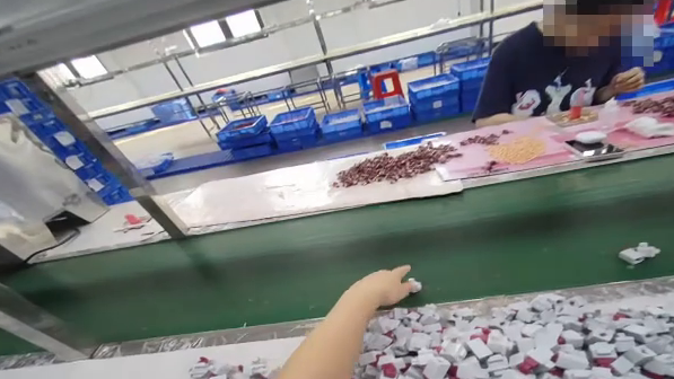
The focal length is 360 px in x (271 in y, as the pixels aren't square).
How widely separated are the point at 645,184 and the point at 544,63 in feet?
2.255

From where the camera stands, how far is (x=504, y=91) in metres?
1.236

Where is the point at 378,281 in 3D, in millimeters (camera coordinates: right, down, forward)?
(47, 135, 385)

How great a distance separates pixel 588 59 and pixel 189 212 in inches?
49.93

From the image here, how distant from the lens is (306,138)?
13.566 feet

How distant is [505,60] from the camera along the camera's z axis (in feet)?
4.097

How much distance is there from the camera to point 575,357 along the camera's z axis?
0.280m

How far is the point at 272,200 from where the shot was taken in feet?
3.278

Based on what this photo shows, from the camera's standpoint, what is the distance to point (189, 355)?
449mm

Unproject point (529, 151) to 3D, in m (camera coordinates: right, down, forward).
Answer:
(0.455, -0.110, 0.910)

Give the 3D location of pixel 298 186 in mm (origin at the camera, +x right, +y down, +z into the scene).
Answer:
(-106, -3, 1060)

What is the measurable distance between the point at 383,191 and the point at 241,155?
347.1 cm

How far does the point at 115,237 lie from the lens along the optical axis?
1.038 m

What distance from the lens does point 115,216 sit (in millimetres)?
1229

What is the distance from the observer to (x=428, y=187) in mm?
842
